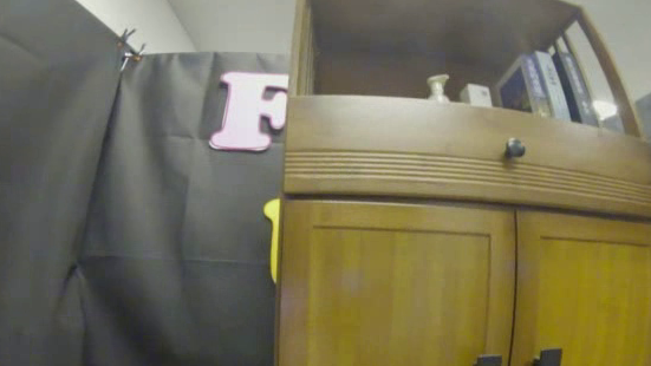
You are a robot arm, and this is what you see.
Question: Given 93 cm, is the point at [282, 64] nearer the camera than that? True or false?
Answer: False.

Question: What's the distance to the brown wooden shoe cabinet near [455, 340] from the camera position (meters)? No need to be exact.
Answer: 0.44 m.

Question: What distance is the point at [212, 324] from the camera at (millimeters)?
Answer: 949 mm.

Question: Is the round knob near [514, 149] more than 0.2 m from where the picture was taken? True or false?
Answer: True.

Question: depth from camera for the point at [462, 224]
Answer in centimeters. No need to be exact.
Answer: 48 cm.

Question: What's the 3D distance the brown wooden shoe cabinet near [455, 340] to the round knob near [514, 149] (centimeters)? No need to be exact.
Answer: 32 cm.

